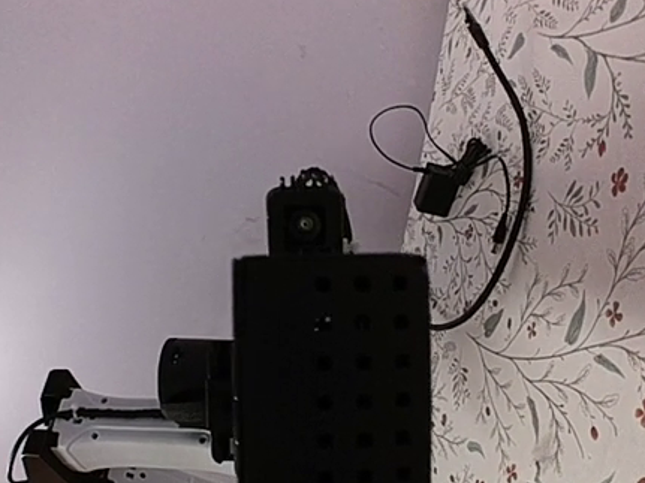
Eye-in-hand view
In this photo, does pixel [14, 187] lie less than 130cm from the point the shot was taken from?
Yep.

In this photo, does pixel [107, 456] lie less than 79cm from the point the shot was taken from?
Yep.

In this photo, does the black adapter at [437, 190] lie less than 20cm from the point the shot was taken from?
Nope.

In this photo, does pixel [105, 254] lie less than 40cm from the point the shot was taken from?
Nope.

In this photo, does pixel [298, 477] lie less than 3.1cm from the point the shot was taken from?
Nope.

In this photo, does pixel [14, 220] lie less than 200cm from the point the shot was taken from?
Yep.

